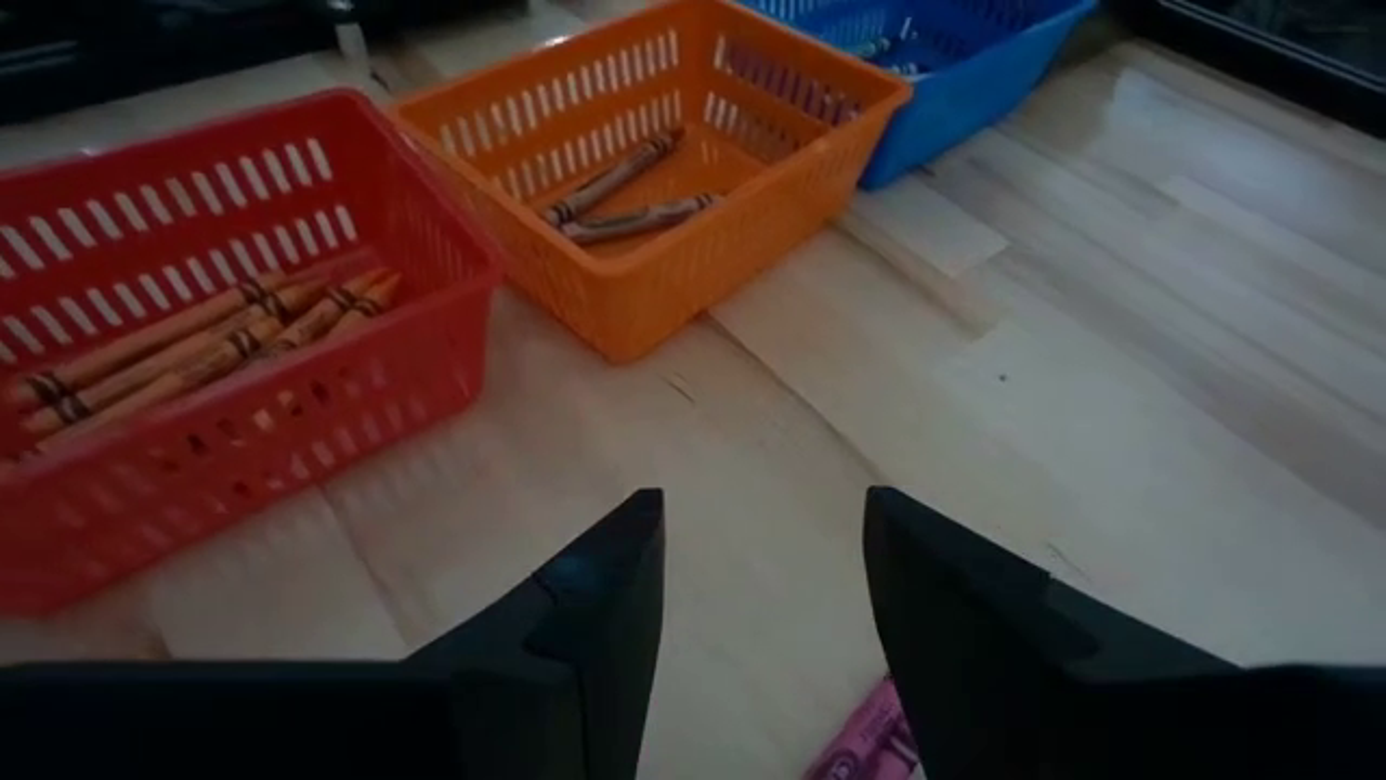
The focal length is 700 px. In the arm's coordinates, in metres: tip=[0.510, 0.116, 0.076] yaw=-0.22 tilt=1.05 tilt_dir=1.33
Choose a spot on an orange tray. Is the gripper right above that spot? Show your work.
Orange tray: pixel (782, 107)
Where the gripper would land: (730, 685)
Gap right in the picture ≈ 0.023 m
Gap up in the picture ≈ 0.220 m
Picture right, in the arm's axes = (cos(yaw), sin(yaw)) = (cos(-0.22), sin(-0.22)) = (0.976, -0.218)
Picture up, in the arm's axes = (-sin(yaw), cos(yaw)) = (0.218, 0.976)
Move = gap right × picture right + gap up × picture up = 0.023 × (0.976, -0.218) + 0.220 × (0.218, 0.976) = (0.070, 0.210) m
Target = tip + move = (0.510, 0.116) + (0.070, 0.210) = (0.580, 0.326) m
Length of the move = √(0.070² + 0.210²) = 0.221 m
Lined up (within 0.02 m)? 0.221 ≥ 0.02, so no
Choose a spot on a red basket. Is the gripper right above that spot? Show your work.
Red basket: pixel (291, 187)
Where the gripper would land: (730, 685)
Gap right in the picture ≈ -0.147 m
Gap up in the picture ≈ 0.146 m
Picture right, in the arm's axes = (cos(yaw), sin(yaw)) = (cos(-0.22), sin(-0.22)) = (0.976, -0.218)
Picture up, in the arm's axes = (-sin(yaw), cos(yaw)) = (0.218, 0.976)
Move = gap right × picture right + gap up × picture up = -0.147 × (0.976, -0.218) + 0.146 × (0.218, 0.976) = (-0.112, 0.175) m
Target = tip + move = (0.510, 0.116) + (-0.112, 0.175) = (0.398, 0.291) m
Length of the move = √((-0.112)² + 0.175²) = 0.208 m
Lined up (within 0.02 m)? 0.208 ≥ 0.02, so no
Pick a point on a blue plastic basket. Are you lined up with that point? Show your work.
Blue plastic basket: pixel (984, 66)
Where the gripper would land: (730, 685)
Gap right in the picture ≈ 0.107 m
Gap up in the picture ≈ 0.235 m
Picture right, in the arm's axes = (cos(yaw), sin(yaw)) = (cos(-0.22), sin(-0.22)) = (0.976, -0.218)
Picture up, in the arm's axes = (-sin(yaw), cos(yaw)) = (0.218, 0.976)
Move = gap right × picture right + gap up × picture up = 0.107 × (0.976, -0.218) + 0.235 × (0.218, 0.976) = (0.156, 0.206) m
Target = tip + move = (0.510, 0.116) + (0.156, 0.206) = (0.666, 0.322) m
Length of the move = √(0.156² + 0.206²) = 0.258 m
Lined up (within 0.02 m)? 0.258 ≥ 0.02, so no
